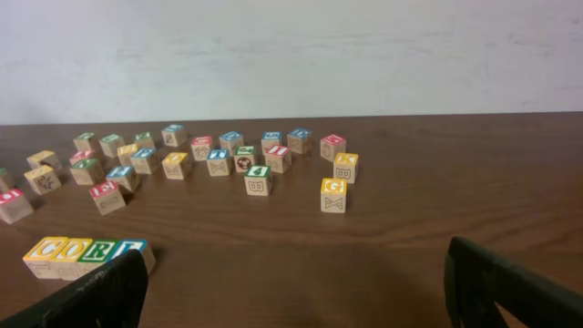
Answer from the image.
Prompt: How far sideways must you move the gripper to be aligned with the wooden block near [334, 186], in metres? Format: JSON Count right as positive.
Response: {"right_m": 0.054}

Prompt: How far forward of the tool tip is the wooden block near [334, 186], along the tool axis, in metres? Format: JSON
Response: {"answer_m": 0.241}

